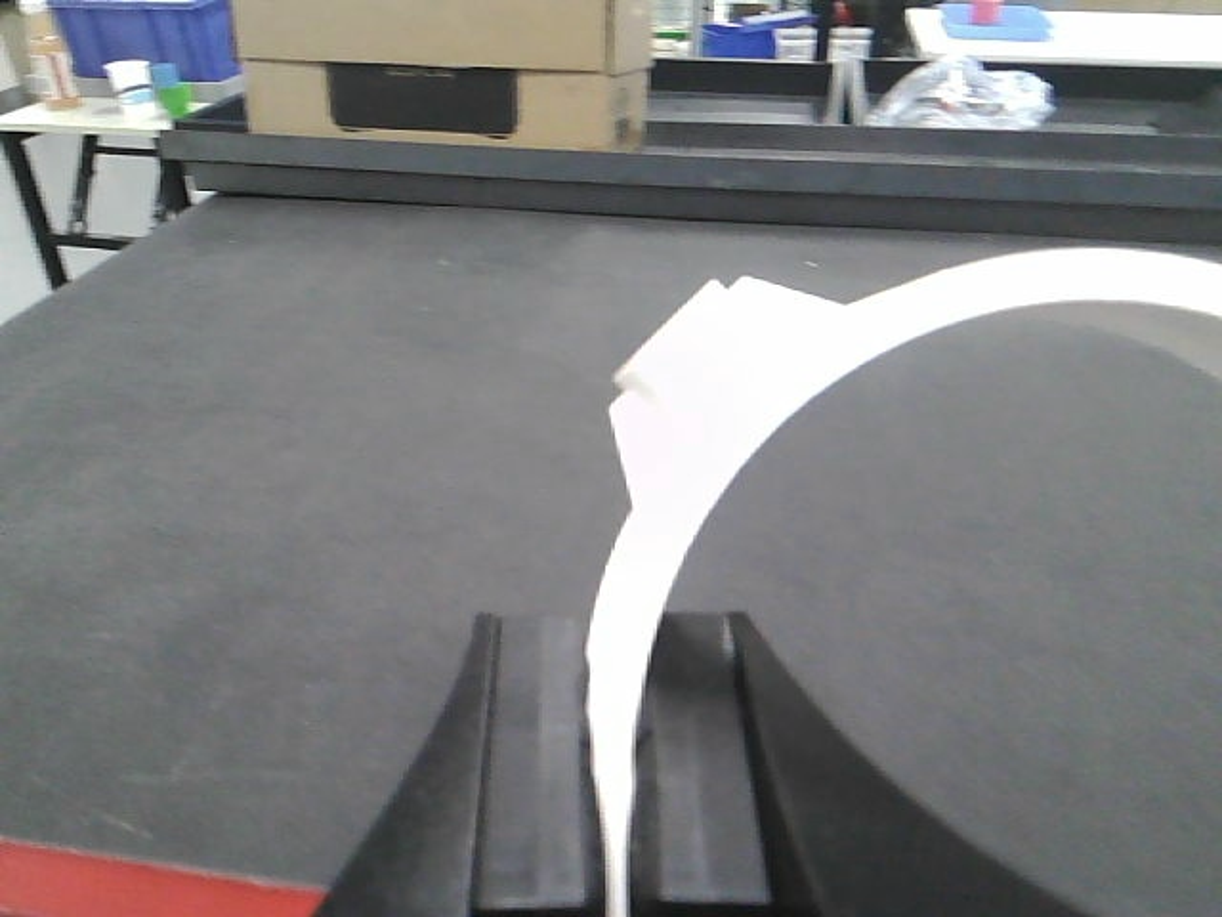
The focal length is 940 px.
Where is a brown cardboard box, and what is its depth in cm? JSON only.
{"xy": [579, 37], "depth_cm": 109.3}
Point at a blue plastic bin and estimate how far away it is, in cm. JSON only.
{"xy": [188, 33], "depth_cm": 182.7}
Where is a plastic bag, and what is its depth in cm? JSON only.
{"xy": [951, 90], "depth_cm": 159.3}
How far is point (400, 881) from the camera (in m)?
0.073
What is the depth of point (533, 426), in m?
0.743
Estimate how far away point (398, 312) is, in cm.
93.0
